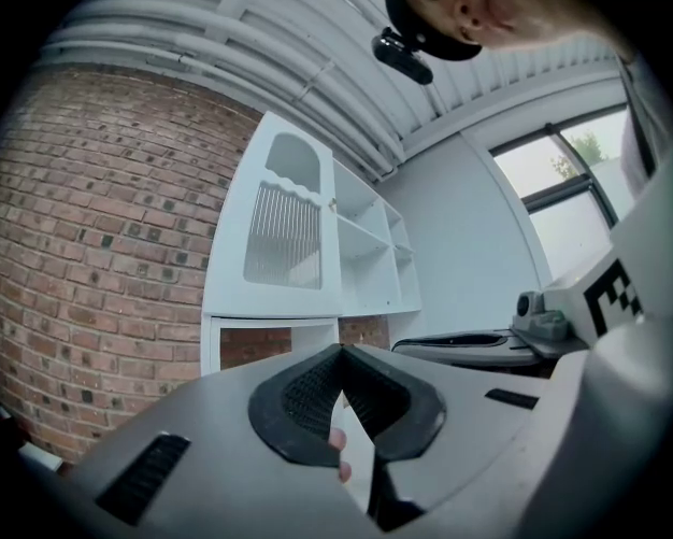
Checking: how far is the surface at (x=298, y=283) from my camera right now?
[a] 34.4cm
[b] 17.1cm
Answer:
a
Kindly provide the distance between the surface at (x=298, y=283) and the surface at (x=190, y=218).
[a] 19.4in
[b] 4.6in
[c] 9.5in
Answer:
a
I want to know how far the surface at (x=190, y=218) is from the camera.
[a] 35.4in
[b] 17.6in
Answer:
b
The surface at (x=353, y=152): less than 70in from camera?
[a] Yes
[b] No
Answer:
a
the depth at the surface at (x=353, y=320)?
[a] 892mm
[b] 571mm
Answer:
a
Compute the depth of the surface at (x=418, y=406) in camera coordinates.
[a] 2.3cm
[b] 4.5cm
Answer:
b
